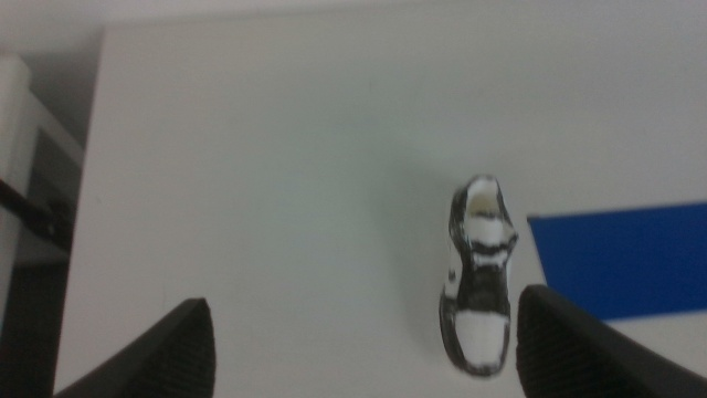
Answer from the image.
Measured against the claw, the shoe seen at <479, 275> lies right.
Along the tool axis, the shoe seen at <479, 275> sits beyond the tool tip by 22 centimeters.
